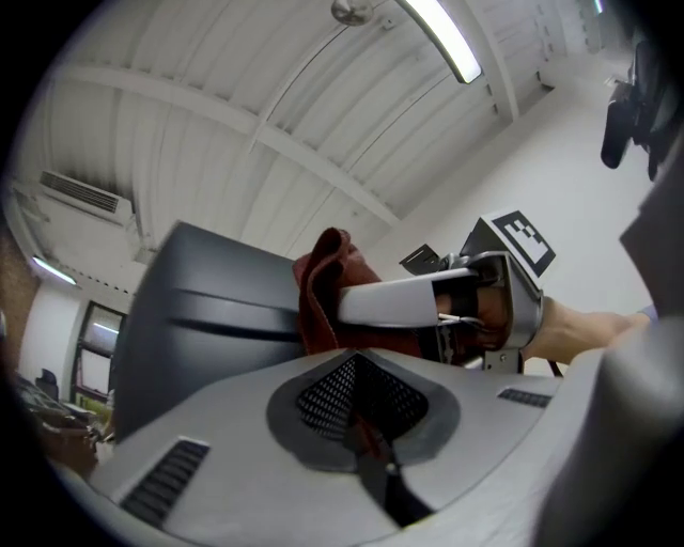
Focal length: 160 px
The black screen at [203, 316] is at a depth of 3.7 inches.
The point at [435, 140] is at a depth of 43.0 inches.
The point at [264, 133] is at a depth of 29.7 inches.
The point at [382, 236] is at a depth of 67.7 inches.
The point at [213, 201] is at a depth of 43.4 inches.
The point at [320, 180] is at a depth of 49.3 inches.
